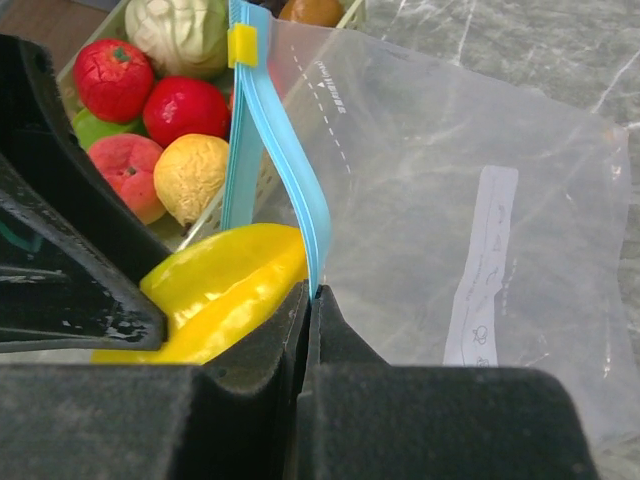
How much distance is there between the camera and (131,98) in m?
0.373

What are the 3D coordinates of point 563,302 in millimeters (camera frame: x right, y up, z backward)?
(188, -48, -330)

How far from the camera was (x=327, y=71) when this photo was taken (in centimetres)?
37.8

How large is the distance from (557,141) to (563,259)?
106 mm

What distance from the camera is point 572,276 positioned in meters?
0.335

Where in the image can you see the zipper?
(286,160)

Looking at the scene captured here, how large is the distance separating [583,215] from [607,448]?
174 mm

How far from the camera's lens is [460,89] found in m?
0.401

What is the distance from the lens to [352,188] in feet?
1.287

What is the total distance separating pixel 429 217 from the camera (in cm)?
37.1

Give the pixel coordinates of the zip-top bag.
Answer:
(487,131)

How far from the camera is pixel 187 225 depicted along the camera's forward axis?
327 mm

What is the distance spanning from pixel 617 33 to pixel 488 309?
0.937 feet

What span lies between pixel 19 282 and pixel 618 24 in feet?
1.627

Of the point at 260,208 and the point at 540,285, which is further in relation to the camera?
the point at 260,208

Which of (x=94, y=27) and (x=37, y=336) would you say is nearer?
(x=37, y=336)

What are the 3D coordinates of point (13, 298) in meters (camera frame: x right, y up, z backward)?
(-0.098, -0.019, -0.139)

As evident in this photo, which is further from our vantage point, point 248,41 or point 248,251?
point 248,251

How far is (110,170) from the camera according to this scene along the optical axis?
364 millimetres
